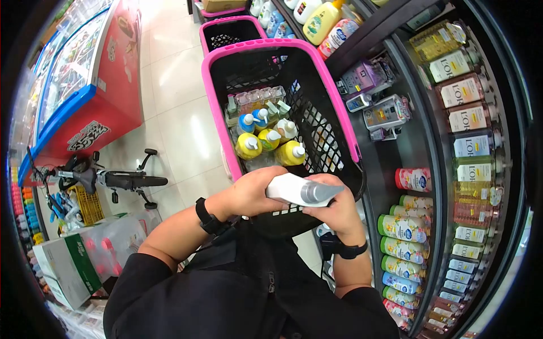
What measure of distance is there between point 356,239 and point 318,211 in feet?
0.360

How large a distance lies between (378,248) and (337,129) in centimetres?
56.7

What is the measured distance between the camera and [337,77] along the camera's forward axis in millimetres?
540

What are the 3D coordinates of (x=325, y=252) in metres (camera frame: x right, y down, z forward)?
(0.116, 0.188, 0.335)

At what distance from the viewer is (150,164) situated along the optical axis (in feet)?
3.593

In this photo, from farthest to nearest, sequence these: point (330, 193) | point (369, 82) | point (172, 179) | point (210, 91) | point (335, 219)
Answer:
point (172, 179) → point (369, 82) → point (210, 91) → point (335, 219) → point (330, 193)

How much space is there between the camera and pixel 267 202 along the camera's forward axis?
12.41 inches

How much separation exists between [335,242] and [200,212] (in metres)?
0.280

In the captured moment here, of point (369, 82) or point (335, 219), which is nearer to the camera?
point (335, 219)

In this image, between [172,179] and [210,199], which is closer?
[210,199]

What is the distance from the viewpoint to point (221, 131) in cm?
39.4

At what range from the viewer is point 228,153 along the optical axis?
39.6 centimetres

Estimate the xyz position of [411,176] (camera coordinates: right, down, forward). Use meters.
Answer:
(0.574, 0.041, 0.546)

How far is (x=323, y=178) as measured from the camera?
0.972 ft

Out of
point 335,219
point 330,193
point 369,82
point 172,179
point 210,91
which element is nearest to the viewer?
point 330,193

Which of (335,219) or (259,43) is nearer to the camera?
(335,219)

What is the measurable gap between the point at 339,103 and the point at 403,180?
0.449 metres

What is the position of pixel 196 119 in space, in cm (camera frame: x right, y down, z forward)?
(-77.5, -47.9, 162.3)

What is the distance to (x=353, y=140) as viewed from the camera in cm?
48.5

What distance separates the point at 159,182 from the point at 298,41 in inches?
43.61

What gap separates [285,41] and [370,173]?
0.555m

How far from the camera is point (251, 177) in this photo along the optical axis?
313 millimetres

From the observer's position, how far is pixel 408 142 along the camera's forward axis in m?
0.605
